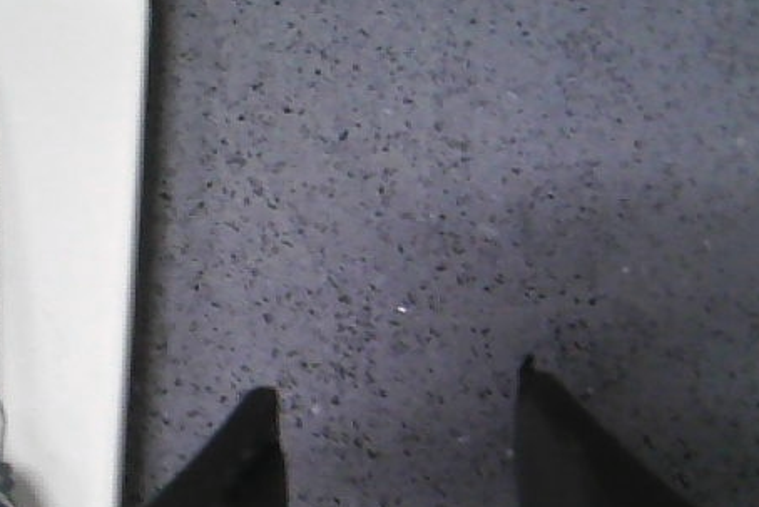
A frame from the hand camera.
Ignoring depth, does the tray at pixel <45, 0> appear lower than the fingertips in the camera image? No.
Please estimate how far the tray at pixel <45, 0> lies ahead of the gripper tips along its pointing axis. Something like 20.1 centimetres.
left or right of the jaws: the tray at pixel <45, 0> Left!
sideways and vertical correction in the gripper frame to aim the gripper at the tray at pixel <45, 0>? Move the gripper 12.4 centimetres left and 3.9 centimetres up.
